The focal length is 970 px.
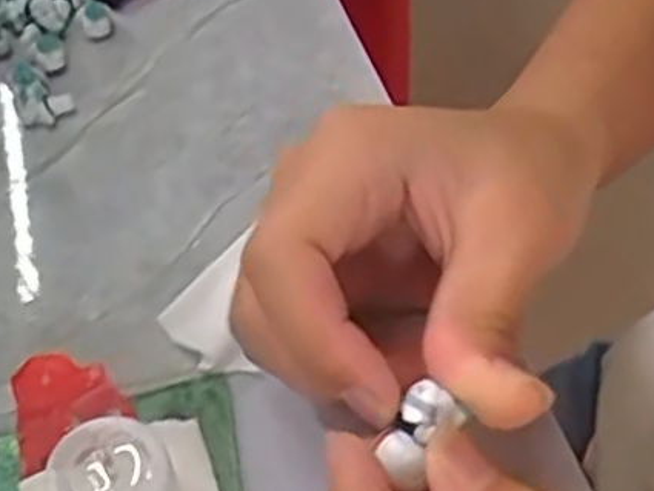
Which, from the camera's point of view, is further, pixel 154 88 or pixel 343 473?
pixel 154 88

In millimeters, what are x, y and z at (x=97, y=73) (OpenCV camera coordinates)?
(-85, -64, 354)

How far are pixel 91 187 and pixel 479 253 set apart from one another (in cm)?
14.6

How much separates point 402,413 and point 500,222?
0.051 meters

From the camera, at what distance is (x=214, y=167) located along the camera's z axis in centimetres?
32.5

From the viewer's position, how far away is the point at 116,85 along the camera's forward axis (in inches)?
13.86

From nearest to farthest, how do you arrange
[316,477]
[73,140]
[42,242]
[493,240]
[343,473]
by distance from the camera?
1. [343,473]
2. [493,240]
3. [316,477]
4. [42,242]
5. [73,140]

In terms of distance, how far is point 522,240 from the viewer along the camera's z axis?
0.223m

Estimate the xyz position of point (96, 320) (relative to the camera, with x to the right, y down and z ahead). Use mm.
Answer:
(-69, 22, 282)

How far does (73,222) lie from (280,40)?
0.363 feet

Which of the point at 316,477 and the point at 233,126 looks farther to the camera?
the point at 233,126

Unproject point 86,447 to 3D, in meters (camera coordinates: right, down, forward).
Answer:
(-0.053, 0.045, 0.211)

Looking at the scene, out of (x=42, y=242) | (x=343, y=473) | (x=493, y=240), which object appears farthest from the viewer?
(x=42, y=242)

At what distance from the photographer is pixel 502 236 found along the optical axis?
225 mm

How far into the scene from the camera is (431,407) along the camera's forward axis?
20.3 centimetres

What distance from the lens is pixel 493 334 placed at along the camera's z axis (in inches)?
8.26

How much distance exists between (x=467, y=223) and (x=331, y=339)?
47 mm

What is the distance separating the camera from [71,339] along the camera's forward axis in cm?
27.8

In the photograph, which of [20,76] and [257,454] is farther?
[20,76]

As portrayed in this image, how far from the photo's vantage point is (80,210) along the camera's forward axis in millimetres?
311

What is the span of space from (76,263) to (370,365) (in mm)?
127

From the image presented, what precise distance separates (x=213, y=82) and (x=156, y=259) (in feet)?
0.275

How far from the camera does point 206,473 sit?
0.247 metres
